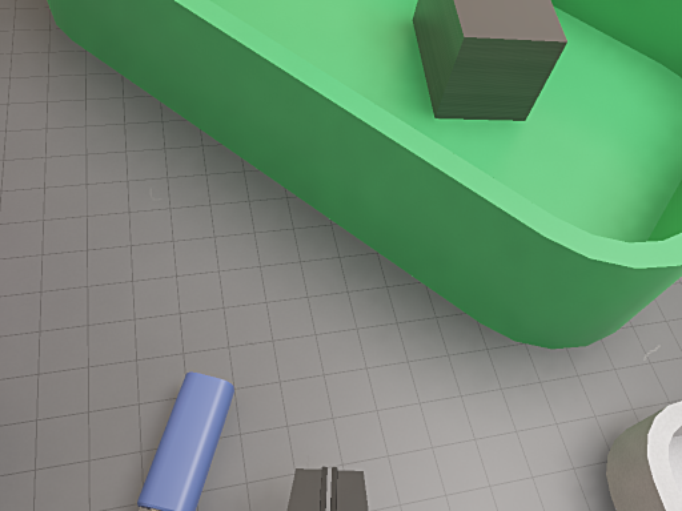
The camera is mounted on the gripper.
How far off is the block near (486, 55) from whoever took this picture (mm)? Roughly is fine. 222
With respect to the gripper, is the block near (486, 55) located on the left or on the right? right
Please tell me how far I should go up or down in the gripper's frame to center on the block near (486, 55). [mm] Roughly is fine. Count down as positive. -92
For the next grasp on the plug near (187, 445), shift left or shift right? left
